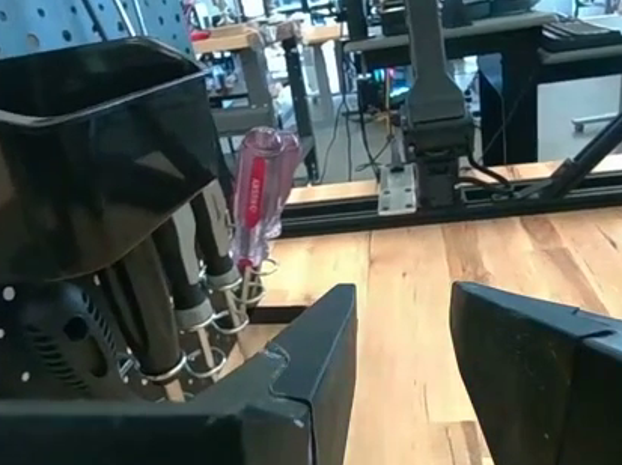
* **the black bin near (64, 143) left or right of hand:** left
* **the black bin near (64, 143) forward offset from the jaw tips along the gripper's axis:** 12 mm
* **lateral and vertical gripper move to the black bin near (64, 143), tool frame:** 79 mm left, 34 mm up
